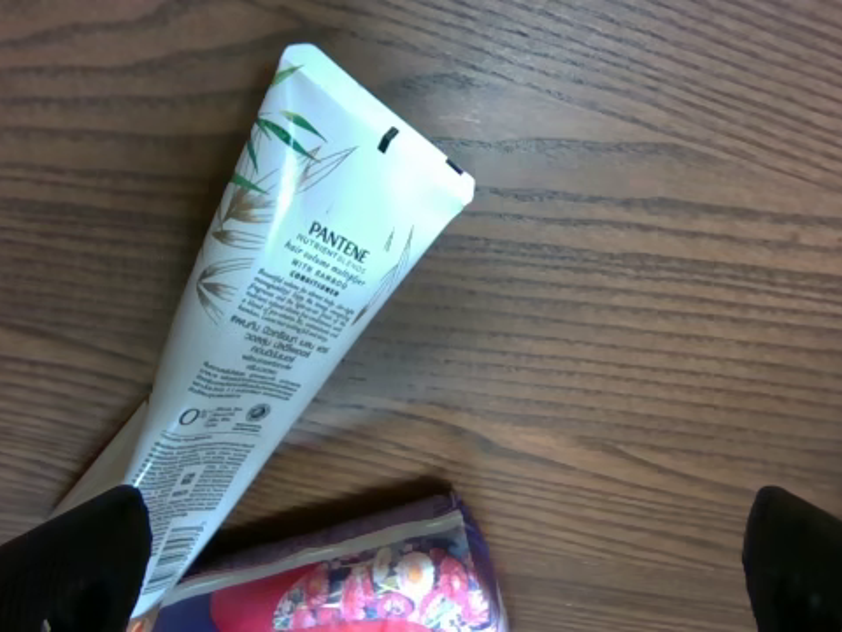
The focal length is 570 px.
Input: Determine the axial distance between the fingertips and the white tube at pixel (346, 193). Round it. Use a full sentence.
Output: The gripper's remaining advance to be level with the white tube at pixel (346, 193) is 9 centimeters.
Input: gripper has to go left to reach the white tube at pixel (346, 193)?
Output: yes
